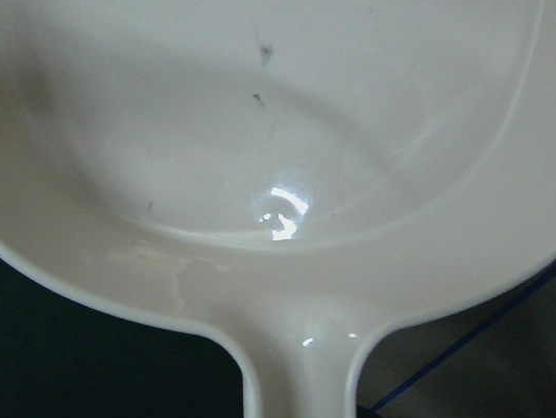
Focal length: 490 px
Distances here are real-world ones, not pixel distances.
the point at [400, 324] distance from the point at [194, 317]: 62 mm.
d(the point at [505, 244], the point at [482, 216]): 15 mm.
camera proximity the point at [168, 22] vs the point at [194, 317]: The point at [194, 317].
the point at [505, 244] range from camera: 158 mm.
